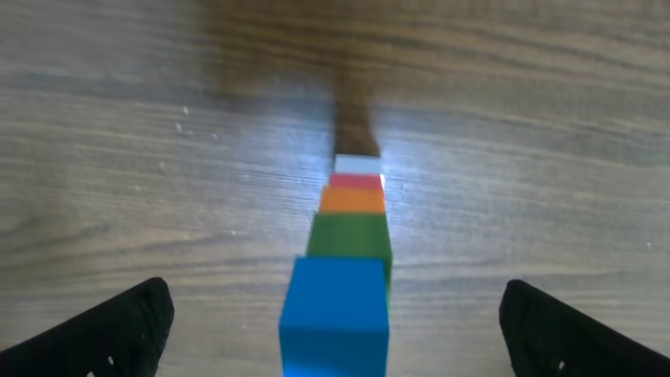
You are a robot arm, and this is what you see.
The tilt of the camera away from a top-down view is 24°.
